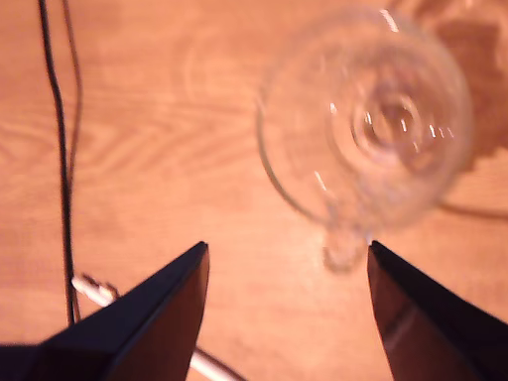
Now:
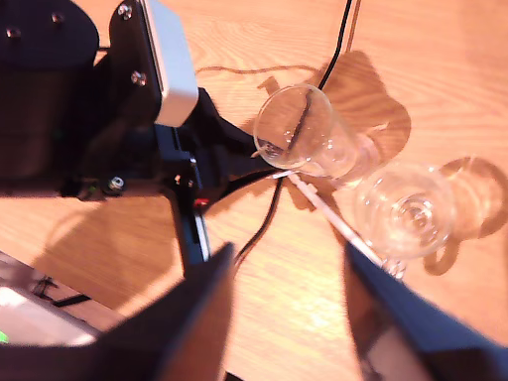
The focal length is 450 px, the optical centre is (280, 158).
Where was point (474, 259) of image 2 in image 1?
[315, 329]
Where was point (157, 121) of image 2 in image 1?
out of view
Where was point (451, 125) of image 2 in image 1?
[233, 154]
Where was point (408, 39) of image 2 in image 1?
[143, 46]
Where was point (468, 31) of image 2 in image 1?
[209, 10]
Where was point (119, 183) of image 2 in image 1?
out of view
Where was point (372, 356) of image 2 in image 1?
on the gripper
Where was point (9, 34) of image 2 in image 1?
out of view
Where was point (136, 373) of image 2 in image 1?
on the gripper
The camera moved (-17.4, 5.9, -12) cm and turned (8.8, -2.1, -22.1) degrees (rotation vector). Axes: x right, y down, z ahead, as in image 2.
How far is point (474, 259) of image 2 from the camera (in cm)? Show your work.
Same point in image 1: (315, 329)
Lens distortion: small
Corrected for the turn = (315, 329) rotated by (-8.8, 2.1, 22.1) degrees = (249, 416)
Disparity in x = 249 - 474 = -225 px
Pixels from centre = 249 - 280 = -31 px
Depth = (focal length * move right - pixels from centre * move ahead) / disparity = (450 * (-17.4) - (-31) * (-12)) / (-225) = (-7830 - 372) / (-225) = -8202 / (-225) = 36.5 cm
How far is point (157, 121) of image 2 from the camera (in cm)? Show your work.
Same point in image 1: out of view, so can't triangulate
Estimated depth: about 23.0 cm
